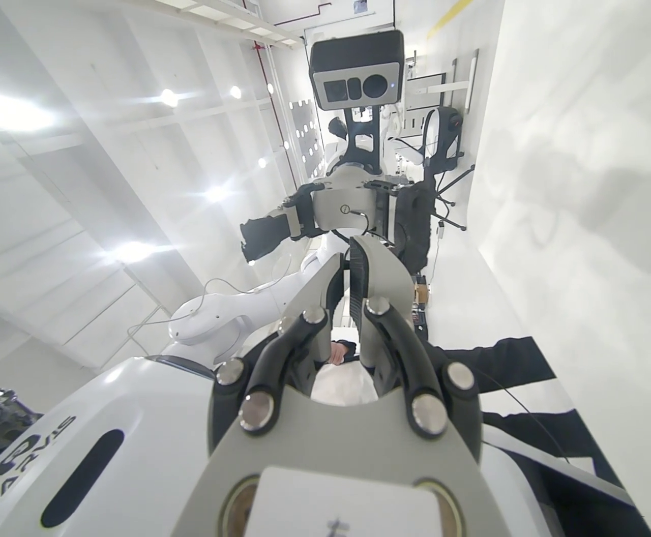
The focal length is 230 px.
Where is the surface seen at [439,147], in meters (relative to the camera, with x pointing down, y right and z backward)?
(-1.152, 1.043, -2.499)

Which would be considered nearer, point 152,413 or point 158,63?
point 152,413

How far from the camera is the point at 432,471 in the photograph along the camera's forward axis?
0.05 meters

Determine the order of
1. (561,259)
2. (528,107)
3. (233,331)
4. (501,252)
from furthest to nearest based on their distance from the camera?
1. (233,331)
2. (501,252)
3. (528,107)
4. (561,259)

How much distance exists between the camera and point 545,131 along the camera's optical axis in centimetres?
24.2

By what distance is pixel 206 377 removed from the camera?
374 millimetres

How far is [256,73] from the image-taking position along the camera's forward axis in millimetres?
5329

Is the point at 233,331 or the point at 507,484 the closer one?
the point at 507,484

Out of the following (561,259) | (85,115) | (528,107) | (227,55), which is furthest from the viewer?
(227,55)

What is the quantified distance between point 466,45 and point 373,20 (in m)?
4.23

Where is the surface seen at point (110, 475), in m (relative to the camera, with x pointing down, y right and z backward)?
(0.239, -0.250, -0.238)

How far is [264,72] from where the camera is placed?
5.51 m

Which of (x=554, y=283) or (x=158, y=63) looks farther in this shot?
(x=158, y=63)

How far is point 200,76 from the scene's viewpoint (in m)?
4.22

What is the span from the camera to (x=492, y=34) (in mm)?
1838

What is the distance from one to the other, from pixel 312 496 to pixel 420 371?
38mm

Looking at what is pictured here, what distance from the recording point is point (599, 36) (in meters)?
0.18

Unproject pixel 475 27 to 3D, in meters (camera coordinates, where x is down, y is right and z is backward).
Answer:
(-2.110, 1.234, -2.138)

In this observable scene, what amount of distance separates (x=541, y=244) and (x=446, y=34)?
4080 mm

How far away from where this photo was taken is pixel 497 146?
13.45 inches

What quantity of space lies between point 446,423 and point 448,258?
3.49 meters

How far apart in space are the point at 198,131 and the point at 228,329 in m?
4.91

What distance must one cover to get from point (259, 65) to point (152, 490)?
23.561ft
